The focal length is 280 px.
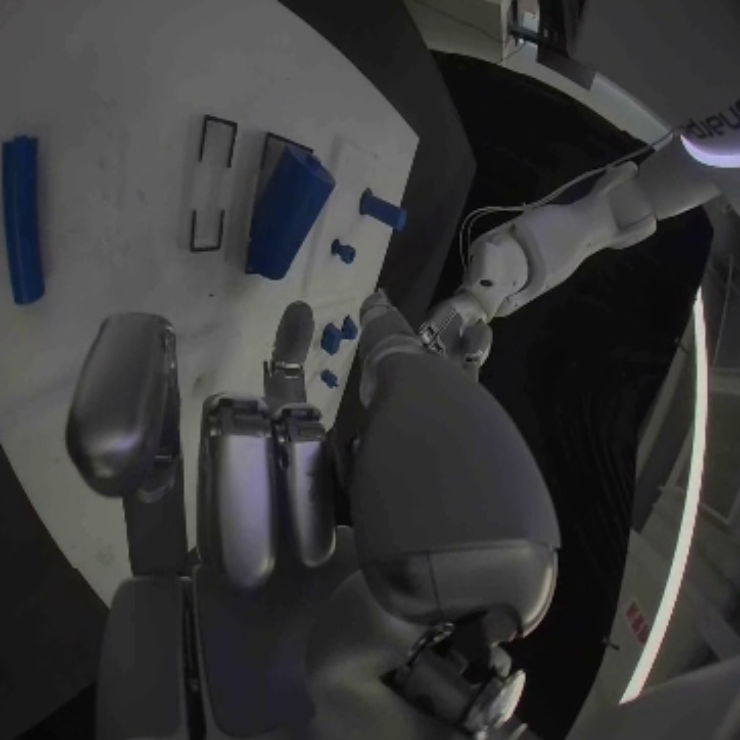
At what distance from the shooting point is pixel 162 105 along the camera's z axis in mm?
79

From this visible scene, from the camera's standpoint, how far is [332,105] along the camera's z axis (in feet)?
0.551

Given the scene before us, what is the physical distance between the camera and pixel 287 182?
130 millimetres

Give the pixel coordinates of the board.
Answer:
(115, 76)

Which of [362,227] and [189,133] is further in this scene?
[362,227]

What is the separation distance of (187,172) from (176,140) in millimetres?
15

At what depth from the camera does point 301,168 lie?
12.6cm

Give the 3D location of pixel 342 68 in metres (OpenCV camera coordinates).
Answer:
(-0.014, -0.181, 0.158)

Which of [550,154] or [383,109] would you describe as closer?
[383,109]

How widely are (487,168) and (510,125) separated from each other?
0.212m

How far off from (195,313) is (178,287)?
0.068 feet

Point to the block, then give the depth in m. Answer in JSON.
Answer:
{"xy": [289, 215], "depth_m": 0.139}

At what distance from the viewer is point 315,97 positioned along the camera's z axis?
0.500 ft

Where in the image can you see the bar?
(23, 219)

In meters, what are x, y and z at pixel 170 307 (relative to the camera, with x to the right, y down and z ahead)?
(-0.114, -0.030, 0.130)

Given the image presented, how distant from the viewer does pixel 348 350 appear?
1.273 feet

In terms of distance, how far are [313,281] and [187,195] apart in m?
0.138

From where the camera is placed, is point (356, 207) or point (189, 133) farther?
point (356, 207)

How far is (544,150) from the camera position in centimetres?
99.4

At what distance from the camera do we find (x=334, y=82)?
15.9 cm
